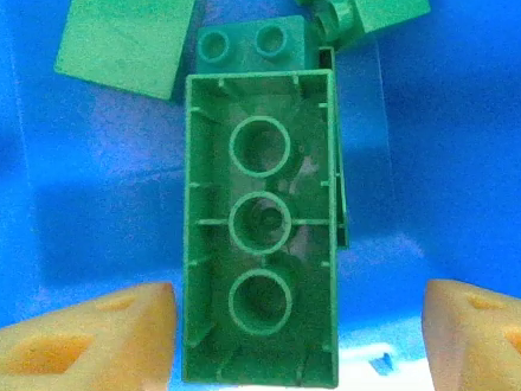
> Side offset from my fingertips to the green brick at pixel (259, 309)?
Left by 0.3 in
